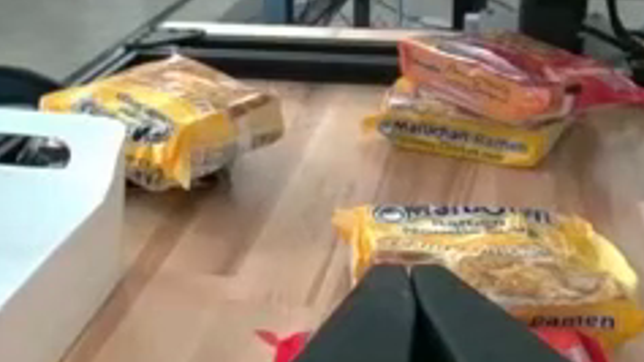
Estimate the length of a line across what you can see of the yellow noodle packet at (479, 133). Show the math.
True span ≈ 11.7 cm
Endpoints: (382, 108), (547, 151)
Span in pixels = √((547 − 382)² + (151 − 108)²) = 171 px
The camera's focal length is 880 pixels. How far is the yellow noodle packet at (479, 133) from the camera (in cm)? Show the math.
Distance from the camera = focal length × true span / span in pixels = 880 × 11.7 / 171 = 60.2 cm
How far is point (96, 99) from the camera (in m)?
0.565
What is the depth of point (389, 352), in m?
0.079
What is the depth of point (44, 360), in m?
0.384
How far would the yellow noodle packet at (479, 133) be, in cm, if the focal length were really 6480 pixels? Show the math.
Distance from the camera = focal length × true span / span in pixels = 6480 × 11.7 / 171 = 443.4 cm
